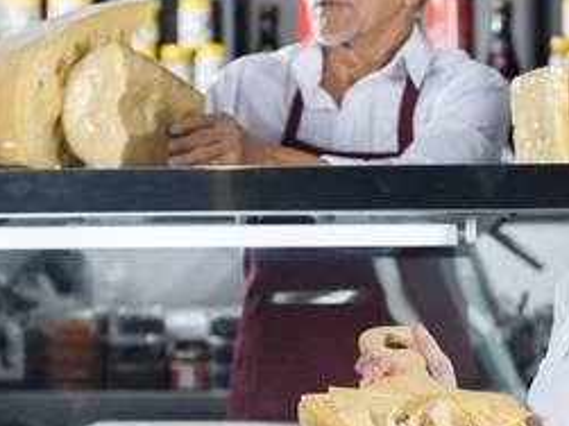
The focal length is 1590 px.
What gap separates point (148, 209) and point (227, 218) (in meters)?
0.12

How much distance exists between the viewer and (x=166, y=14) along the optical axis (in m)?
5.63

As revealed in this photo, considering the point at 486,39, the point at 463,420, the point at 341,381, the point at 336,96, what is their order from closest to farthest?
the point at 463,420 → the point at 341,381 → the point at 336,96 → the point at 486,39

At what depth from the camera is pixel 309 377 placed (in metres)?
2.54

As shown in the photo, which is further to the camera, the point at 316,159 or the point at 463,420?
the point at 316,159

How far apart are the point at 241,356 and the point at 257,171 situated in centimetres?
54

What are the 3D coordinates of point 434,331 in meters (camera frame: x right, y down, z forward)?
(0.23, 0.18, 2.44)

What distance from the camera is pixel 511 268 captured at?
246 cm

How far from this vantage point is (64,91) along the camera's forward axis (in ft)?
8.00

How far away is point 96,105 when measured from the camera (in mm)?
2413

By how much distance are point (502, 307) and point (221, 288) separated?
451 millimetres

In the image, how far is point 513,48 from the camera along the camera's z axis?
5366 mm

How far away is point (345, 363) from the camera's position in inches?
98.5

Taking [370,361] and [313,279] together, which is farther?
[313,279]

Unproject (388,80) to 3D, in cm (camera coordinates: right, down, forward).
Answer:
(22, -28, 336)

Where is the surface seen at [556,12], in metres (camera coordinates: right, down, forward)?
(0.94, -0.69, 5.43)

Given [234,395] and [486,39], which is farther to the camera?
[486,39]

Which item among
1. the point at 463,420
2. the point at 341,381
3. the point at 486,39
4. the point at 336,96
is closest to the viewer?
the point at 463,420

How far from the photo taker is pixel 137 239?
2252mm

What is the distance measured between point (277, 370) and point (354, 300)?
0.22 metres

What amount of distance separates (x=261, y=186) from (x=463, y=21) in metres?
3.29

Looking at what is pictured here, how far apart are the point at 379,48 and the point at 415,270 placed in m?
1.04

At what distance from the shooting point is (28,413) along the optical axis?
254 centimetres
